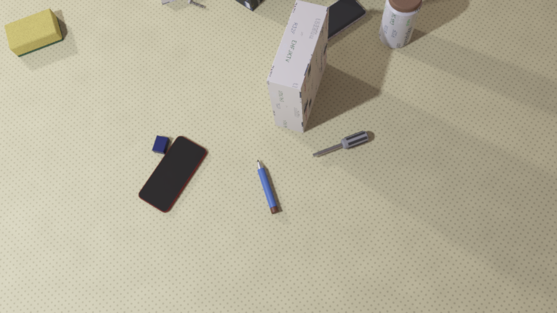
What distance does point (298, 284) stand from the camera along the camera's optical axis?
91.6 centimetres

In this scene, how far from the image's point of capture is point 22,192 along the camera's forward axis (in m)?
1.017

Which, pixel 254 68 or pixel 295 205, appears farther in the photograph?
pixel 254 68

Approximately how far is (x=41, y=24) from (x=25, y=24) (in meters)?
0.039

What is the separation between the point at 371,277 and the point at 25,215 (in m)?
0.717

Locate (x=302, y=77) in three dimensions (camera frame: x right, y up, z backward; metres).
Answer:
(0.041, 0.136, -0.829)

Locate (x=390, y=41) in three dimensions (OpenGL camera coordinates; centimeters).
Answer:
(24.1, 25.0, -103.8)

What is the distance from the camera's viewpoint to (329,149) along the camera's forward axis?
3.219 ft

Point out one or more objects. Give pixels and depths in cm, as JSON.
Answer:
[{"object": "screwdriver", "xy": [347, 143], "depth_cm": 97.6}, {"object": "sponge", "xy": [33, 33], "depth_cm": 110.3}, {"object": "marker", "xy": [267, 189], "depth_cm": 96.4}, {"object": "box", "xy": [299, 65], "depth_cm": 83.7}]

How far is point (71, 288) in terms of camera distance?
944 millimetres

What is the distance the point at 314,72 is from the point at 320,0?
10.95 inches

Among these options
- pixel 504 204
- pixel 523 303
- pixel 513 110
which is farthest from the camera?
pixel 513 110

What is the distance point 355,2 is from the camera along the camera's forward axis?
3.607 ft

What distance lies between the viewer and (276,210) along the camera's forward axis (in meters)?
0.950

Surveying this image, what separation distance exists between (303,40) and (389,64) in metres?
0.282

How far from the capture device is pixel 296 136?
39.89 inches

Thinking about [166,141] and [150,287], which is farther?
[166,141]

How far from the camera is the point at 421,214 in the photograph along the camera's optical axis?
3.089 feet
